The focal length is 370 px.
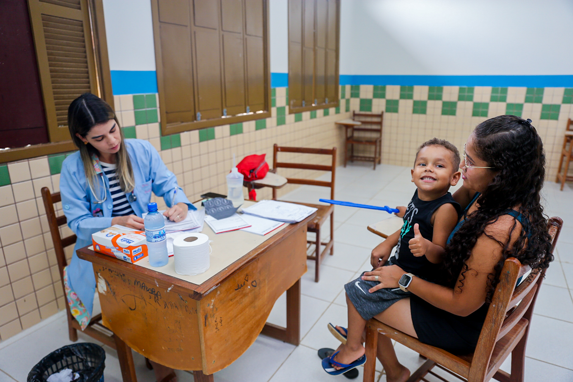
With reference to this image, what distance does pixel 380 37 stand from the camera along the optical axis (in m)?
5.73

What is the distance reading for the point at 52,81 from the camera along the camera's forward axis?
6.82 feet

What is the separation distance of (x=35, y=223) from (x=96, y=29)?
1.20 metres

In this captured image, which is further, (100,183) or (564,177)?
(564,177)

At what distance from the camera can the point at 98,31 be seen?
2.24 m

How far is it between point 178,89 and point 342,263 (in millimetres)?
1880

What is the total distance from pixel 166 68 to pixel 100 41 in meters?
0.56

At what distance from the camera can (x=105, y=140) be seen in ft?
5.56

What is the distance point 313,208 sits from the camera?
1.85m

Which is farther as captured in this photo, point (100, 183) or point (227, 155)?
point (227, 155)

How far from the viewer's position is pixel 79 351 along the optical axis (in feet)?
5.59

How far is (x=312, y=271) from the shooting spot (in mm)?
2758

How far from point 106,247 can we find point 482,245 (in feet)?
4.20

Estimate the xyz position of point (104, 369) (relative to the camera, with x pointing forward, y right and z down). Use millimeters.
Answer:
(1837, -910, 893)

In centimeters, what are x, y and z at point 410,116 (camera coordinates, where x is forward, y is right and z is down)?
(589, 199, -119)

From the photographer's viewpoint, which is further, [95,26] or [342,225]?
[342,225]

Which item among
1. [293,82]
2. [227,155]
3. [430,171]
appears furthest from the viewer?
[293,82]

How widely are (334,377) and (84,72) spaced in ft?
7.31

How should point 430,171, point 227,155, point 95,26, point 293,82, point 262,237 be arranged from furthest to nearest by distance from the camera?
1. point 293,82
2. point 227,155
3. point 95,26
4. point 262,237
5. point 430,171

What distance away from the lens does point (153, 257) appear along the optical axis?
50.5 inches

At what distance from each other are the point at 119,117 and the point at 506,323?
2399 mm

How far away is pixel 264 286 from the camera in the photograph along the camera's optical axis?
5.08ft

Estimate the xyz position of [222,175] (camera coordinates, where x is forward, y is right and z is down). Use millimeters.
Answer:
(3430, -595, -140)
